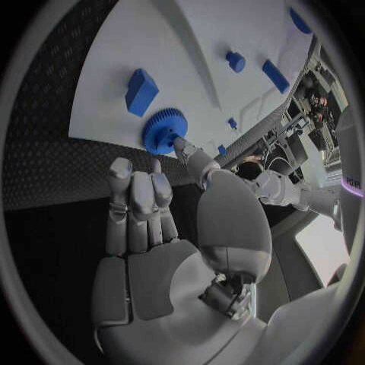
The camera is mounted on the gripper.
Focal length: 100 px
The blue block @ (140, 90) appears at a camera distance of 0.050m.
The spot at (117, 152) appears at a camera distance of 0.122m.
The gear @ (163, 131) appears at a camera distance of 0.108m.
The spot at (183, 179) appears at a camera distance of 0.423m.
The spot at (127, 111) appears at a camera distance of 0.081m.
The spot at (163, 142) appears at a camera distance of 0.115m.
